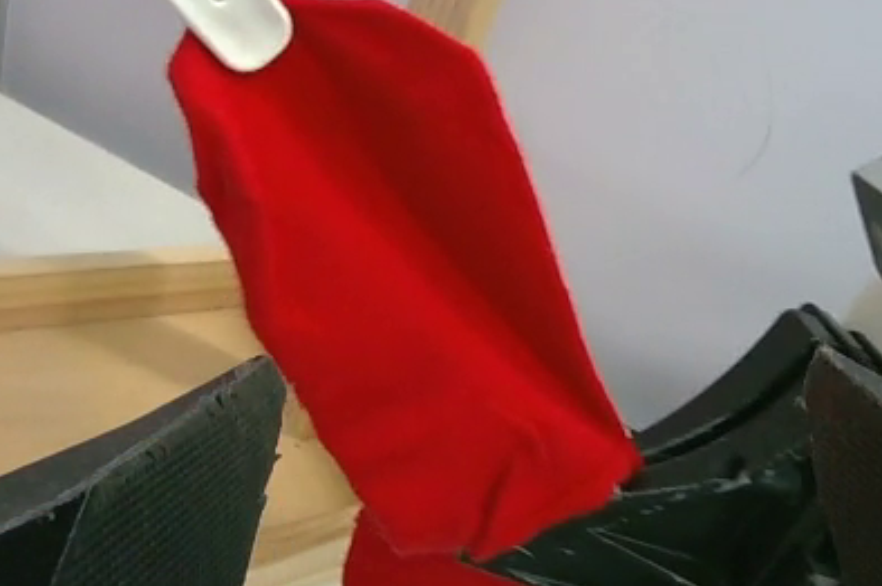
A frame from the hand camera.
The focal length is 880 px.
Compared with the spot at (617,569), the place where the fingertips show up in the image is higher.
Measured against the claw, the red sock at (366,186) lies left.
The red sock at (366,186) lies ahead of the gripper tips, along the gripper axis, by 6.1 centimetres.
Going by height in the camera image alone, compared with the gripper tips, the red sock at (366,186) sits higher.
